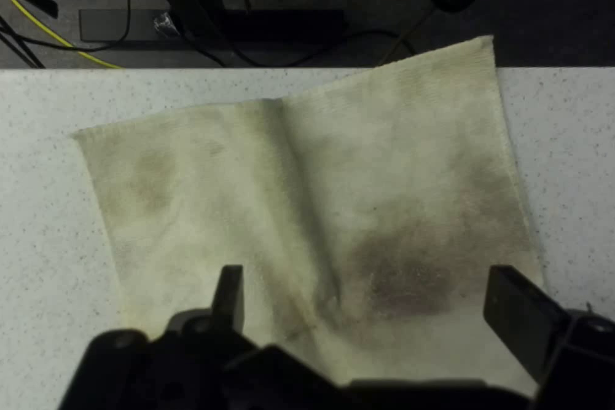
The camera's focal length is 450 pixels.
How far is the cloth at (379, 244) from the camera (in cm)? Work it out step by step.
Actual span ≈ 26.5 cm
Opposite edges: (122, 304), (523, 211)
Span in pixels = √((523 − 122)² + (304 − 211)²) = 412 px
Distance from the camera = focal length × actual span ÷ span in pixels = 450 × 26.5 ÷ 412 = 28.9 cm
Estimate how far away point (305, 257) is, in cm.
28.9
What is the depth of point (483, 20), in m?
1.133
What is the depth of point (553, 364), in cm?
9.3
